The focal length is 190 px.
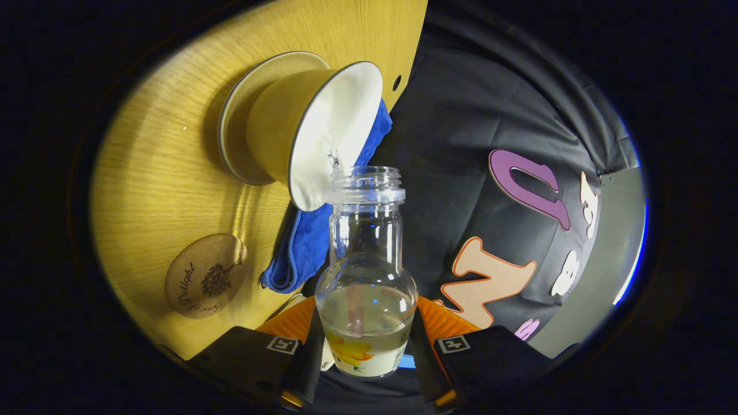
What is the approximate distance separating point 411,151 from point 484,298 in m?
0.57

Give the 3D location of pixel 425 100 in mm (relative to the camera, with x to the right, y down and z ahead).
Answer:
(172, -397, 458)

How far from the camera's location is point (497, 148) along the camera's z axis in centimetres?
44.2

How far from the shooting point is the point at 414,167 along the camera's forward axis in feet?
1.68

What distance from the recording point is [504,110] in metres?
0.38

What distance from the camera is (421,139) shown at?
50.7cm

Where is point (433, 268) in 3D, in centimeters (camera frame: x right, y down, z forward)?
(17.8, 18.1, 47.0)

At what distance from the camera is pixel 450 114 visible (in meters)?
0.45

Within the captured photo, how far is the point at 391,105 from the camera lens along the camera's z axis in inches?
17.58

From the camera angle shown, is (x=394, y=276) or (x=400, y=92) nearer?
(x=394, y=276)

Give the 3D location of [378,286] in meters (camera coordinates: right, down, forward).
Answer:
(0.004, 0.044, 0.089)

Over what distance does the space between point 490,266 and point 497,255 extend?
0.134 ft

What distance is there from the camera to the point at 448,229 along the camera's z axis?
1.565 feet

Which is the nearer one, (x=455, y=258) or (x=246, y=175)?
(x=246, y=175)

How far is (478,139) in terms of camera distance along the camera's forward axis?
45.0 centimetres

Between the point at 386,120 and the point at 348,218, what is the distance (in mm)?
307

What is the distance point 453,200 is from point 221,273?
1.738 feet

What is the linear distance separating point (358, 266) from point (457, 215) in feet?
1.51

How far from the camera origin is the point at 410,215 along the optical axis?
1.636ft

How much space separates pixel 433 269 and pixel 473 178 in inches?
12.77

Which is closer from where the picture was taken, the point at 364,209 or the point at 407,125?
the point at 364,209
